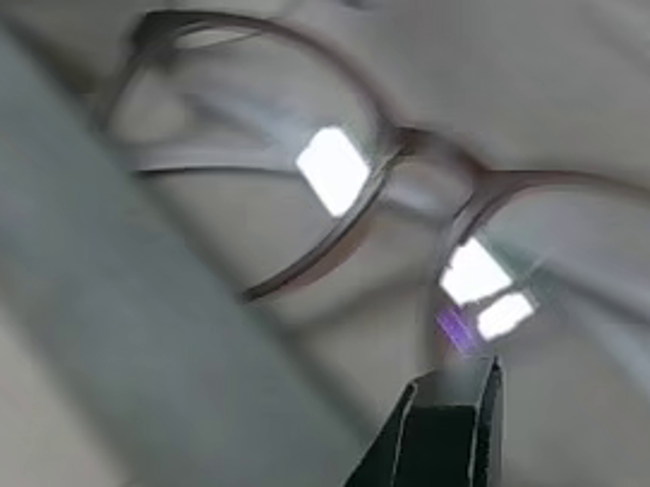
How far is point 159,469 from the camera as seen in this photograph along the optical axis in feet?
0.43

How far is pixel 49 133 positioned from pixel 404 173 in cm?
6.1

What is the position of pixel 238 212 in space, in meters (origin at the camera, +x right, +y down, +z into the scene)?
(-0.014, -0.005, 0.169)

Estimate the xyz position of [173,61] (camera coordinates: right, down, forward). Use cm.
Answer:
(-2.8, -3.5, 19.1)

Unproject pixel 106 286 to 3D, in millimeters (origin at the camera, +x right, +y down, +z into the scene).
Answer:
(-32, 7, 146)

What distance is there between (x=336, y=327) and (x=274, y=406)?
0.083 ft

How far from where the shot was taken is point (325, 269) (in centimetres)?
16.2

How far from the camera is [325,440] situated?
5.09 inches

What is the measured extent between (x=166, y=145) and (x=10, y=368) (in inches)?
2.00

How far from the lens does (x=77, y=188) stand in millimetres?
158

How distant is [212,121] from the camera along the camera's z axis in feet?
0.60

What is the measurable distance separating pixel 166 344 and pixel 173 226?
0.02 meters

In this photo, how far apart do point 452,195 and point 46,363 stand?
7.4cm

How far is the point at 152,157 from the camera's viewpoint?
175 millimetres

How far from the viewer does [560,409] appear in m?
0.15

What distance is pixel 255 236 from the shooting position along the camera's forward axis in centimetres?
16.6

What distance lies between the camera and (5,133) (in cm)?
16.6

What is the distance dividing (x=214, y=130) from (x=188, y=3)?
0.04 meters
